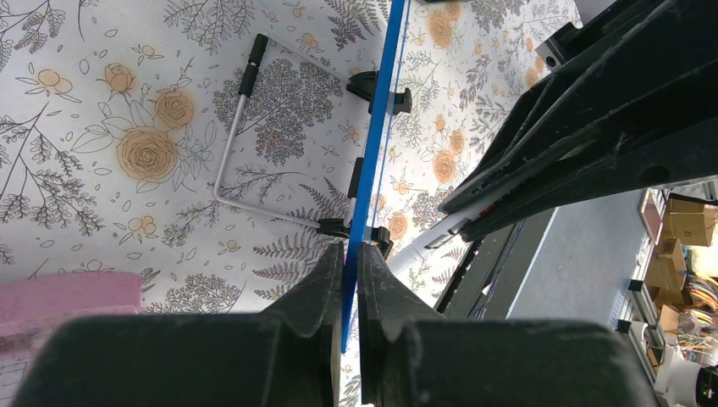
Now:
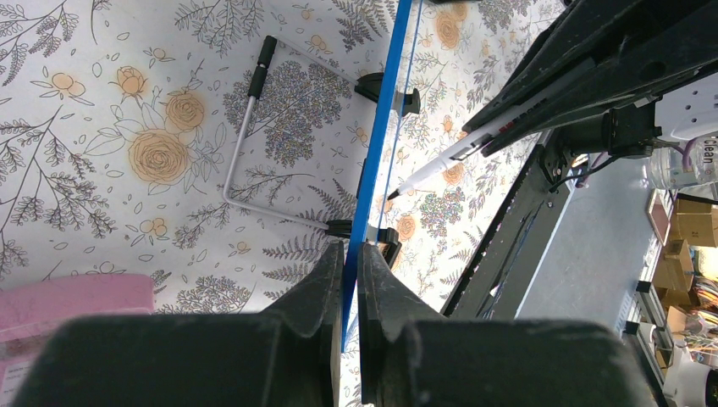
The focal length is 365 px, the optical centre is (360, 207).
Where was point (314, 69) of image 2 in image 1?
[305, 68]
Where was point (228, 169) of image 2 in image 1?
[218, 167]
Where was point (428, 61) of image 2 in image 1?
[421, 60]
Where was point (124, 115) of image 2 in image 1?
[112, 113]
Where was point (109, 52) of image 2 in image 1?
[97, 48]
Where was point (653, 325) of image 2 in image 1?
[645, 323]
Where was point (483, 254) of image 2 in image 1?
[476, 253]
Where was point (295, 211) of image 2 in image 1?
[285, 209]
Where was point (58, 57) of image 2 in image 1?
[45, 53]
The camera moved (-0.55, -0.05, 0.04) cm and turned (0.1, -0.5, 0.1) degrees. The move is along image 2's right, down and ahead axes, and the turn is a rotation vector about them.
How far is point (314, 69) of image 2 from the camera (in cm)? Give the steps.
Same point in image 1: (305, 68)
Lens distortion: small
Without the rotation = (305, 68) rotated by (-0.1, 0.5, -0.1) degrees = (308, 69)
Disparity in x = 308 - 314 = -6 px, too small to triangulate
Depth by eye ≈ 34.4 cm
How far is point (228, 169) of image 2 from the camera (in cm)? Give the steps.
Same point in image 1: (218, 167)
Lens distortion: small
Without the rotation = (218, 167) rotated by (-0.1, 0.5, -0.1) degrees = (222, 168)
Disparity in x = 222 - 228 = -6 px, too small to triangulate
Depth by eye ≈ 29.8 cm
